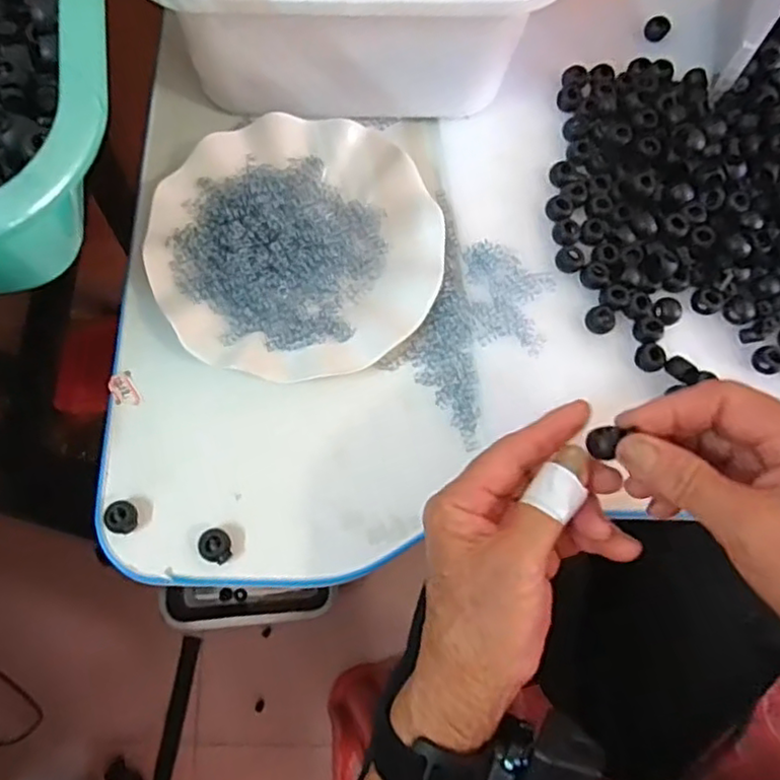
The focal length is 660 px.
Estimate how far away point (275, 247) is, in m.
0.407
